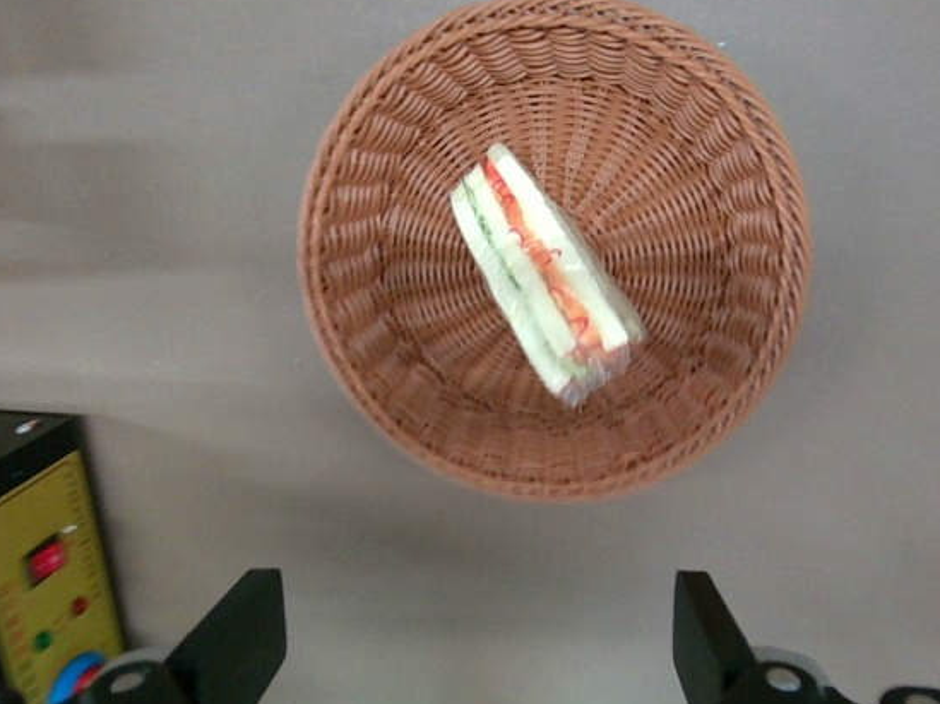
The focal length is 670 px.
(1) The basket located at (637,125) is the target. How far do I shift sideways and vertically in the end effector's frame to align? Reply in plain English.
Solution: The sideways and vertical offset from the gripper's axis to the basket located at (637,125) is 3in right and 6in up.
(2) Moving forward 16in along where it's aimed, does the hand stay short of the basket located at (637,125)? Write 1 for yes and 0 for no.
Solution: 0
